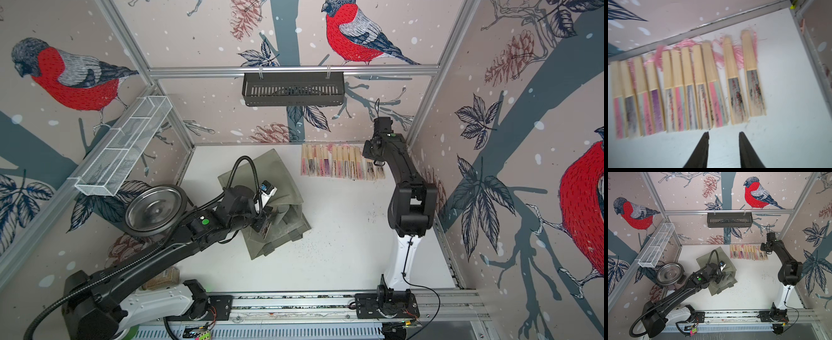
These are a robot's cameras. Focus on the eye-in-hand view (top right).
[INFO] the fans @ (688,90) camera range: 25.1 cm.
[INFO] the back rail @ (720,21) camera range: 28.7 cm.
[INFO] the surface at (703,77) camera range: 24.8 cm.
[INFO] the surface at (614,124) camera range: 27.4 cm.
[INFO] the surface at (672,28) camera range: 27.9 cm.
